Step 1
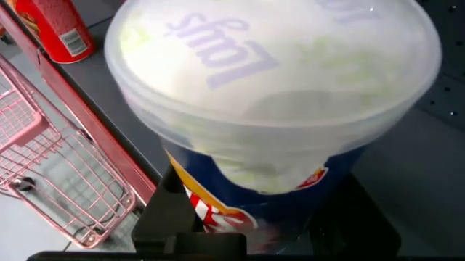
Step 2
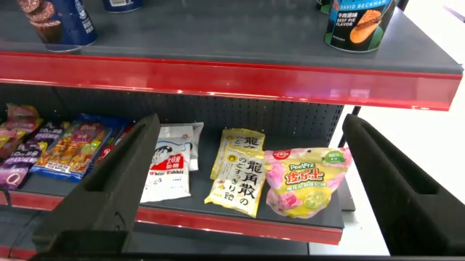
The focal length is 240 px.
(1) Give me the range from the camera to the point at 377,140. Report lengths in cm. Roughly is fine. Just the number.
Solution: 10
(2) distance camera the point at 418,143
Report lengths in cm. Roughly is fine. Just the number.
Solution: 145
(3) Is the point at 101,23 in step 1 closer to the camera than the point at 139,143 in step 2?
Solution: no
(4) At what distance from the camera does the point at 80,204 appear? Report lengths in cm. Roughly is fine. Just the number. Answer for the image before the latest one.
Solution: 116
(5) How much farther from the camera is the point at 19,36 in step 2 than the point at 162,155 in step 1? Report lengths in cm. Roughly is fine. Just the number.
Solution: 8
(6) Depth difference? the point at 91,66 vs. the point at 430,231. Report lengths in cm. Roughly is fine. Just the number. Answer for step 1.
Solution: 12
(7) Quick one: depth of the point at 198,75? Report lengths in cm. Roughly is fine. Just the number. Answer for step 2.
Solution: 28
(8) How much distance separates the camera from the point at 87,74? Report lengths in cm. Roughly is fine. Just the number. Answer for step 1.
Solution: 33
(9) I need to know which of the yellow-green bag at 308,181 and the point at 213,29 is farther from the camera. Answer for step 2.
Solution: yellow-green bag at 308,181
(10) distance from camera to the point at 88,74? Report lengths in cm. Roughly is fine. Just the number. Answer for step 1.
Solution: 33
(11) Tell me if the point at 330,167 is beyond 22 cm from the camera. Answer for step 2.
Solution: yes
